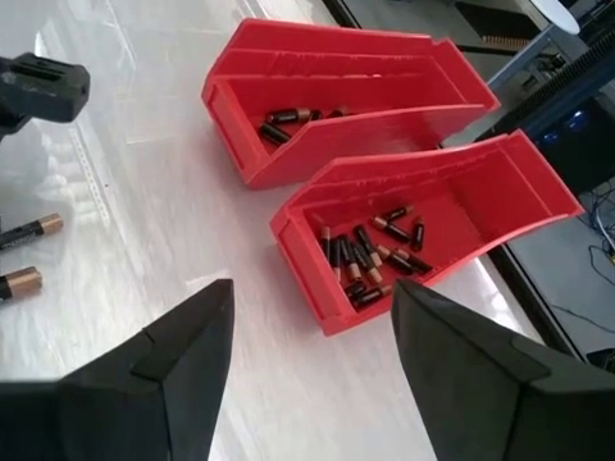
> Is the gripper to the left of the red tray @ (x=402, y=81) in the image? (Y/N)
Y
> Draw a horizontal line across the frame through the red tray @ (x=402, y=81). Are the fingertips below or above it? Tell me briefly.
The fingertips appear below the red tray @ (x=402, y=81) in the frame.
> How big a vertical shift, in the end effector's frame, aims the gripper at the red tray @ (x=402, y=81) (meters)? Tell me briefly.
Roughly 0.045 m up.
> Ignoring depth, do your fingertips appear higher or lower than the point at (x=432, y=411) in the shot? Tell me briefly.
The fingertips are higher in the shot.
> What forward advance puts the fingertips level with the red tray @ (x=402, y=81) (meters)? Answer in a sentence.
That'd be 0.424 m.
